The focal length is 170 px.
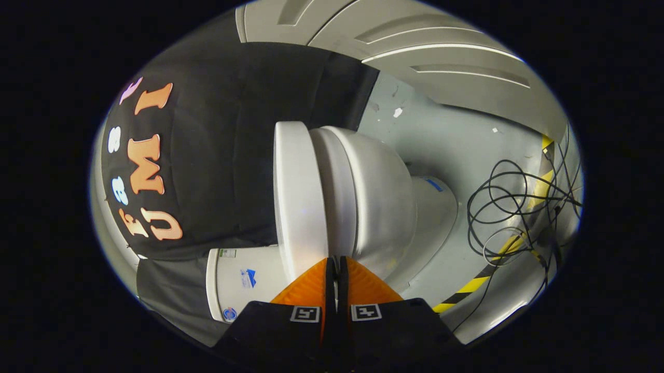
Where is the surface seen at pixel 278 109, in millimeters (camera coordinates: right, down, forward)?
(-350, -550, 845)

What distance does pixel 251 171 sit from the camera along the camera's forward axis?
3.217 ft

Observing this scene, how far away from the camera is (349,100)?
2.990ft

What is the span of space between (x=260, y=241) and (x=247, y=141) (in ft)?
3.318

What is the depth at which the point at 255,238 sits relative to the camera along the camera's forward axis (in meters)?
1.302

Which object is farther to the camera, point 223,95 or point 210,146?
point 210,146

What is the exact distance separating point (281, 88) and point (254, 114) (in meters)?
0.237

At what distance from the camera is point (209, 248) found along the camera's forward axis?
3.285 ft

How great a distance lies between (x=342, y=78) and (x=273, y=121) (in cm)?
52.8

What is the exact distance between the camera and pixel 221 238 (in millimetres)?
1090

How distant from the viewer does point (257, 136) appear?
2.879 feet

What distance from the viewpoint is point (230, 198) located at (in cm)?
98.9

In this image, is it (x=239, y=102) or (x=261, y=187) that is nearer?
(x=239, y=102)

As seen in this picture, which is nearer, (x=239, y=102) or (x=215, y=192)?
(x=239, y=102)

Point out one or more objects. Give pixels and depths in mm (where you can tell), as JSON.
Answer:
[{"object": "grey floor", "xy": [446, 140]}, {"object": "black cloth wall", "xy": [228, 155], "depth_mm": 836}]

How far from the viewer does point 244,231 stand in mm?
1201

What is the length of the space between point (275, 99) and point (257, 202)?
82.0cm

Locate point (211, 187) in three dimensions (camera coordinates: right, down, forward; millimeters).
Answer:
(-821, -18, 866)
